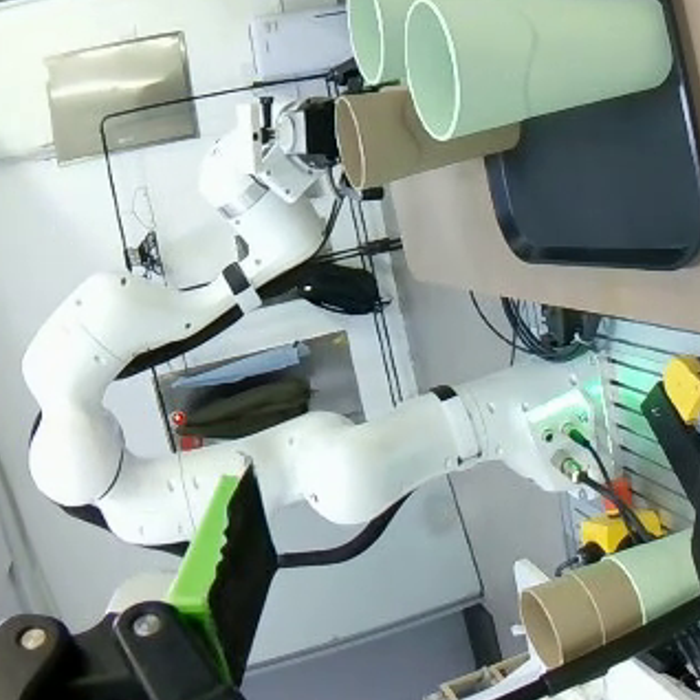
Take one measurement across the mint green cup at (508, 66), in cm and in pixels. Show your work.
Physical size ≈ 17.2 cm
Opposite edges: (408, 69), (672, 62)
Size in the image = √((672 - 408)² + (69 - 62)²) = 264 px
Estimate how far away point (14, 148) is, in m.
3.826
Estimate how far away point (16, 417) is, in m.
3.790
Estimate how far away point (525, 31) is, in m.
0.448
